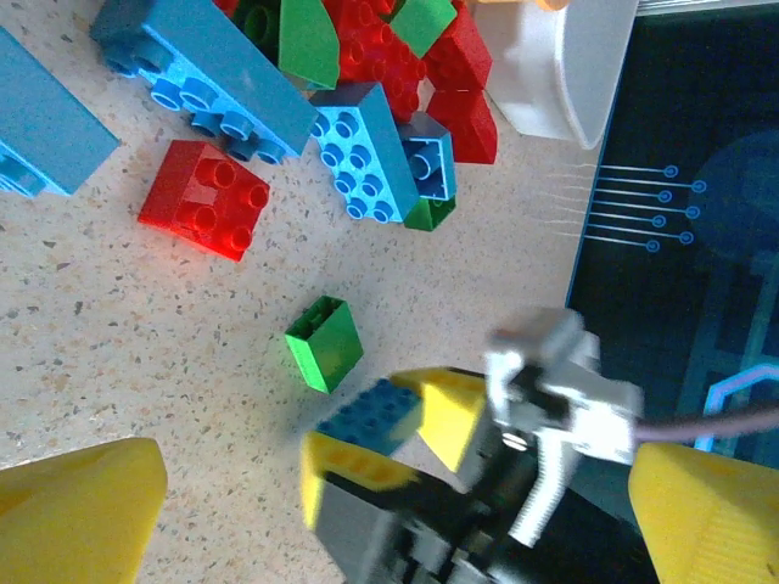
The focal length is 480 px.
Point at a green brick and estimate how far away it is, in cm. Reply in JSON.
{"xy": [323, 340], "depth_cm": 22.8}
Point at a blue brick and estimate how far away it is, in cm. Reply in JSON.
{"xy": [203, 69], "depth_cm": 13.3}
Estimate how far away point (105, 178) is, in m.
0.147
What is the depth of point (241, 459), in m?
0.221
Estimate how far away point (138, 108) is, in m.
0.151
